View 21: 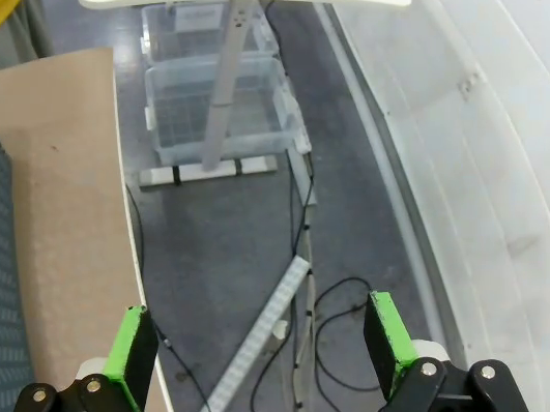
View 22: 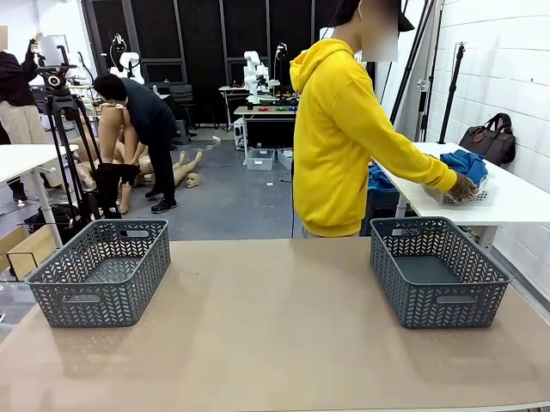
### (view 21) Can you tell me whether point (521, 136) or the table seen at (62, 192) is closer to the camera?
The table seen at (62, 192) is closest.

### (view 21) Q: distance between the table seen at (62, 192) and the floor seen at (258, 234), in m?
0.99 metres or so.

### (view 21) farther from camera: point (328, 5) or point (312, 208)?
I'd go with point (328, 5).

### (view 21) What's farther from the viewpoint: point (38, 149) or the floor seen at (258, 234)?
the floor seen at (258, 234)

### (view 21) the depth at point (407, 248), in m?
Maybe 1.41 metres.

